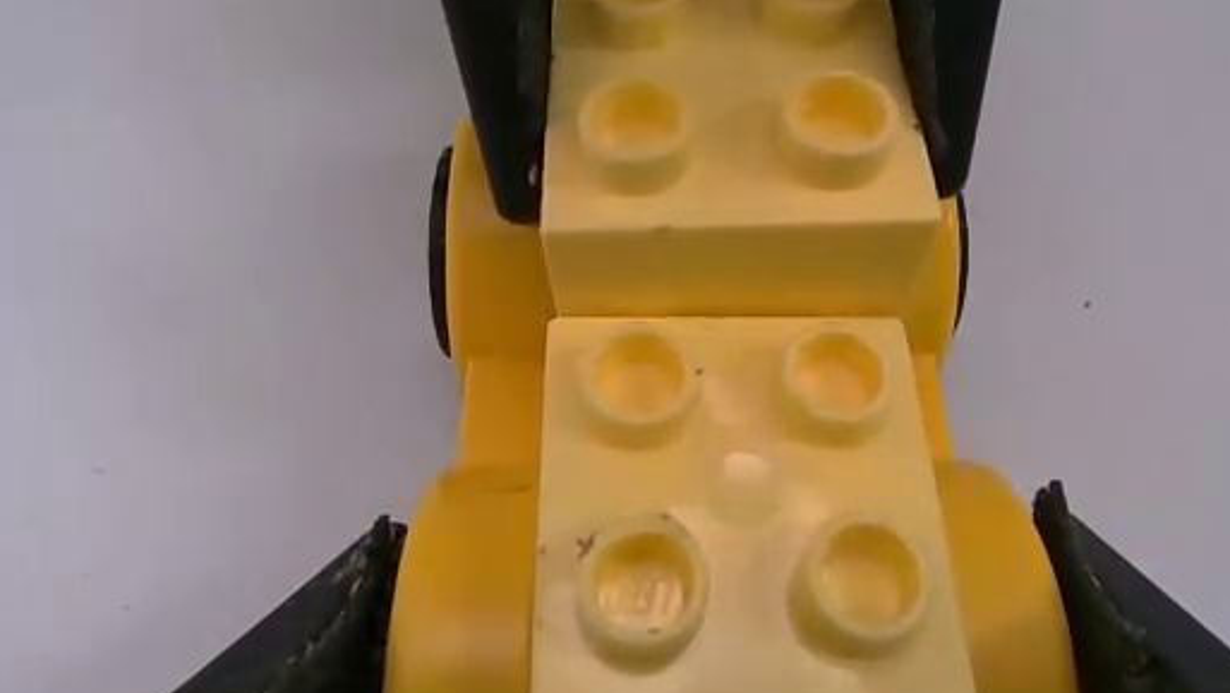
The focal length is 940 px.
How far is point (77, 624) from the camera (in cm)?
10.5
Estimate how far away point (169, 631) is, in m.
0.105
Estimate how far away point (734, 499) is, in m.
0.073
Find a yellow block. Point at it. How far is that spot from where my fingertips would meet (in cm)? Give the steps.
Where the fingertips would meet: at (691, 576), depth: about 9.5 cm
Yellow block: at (749, 636), depth: about 6.7 cm
Ahead = object depth - fingertip depth = 6.7 - 9.5 = -2.8 cm
Right of the fingertips: about 0.4 cm
Down from the fingertips: about -0.6 cm
Distance = sqrt(ahead^2 + right^2 + down^2) = sqrt((-2.8)^2 + 0.4^2 + (-0.6)^2) = 2.9 cm
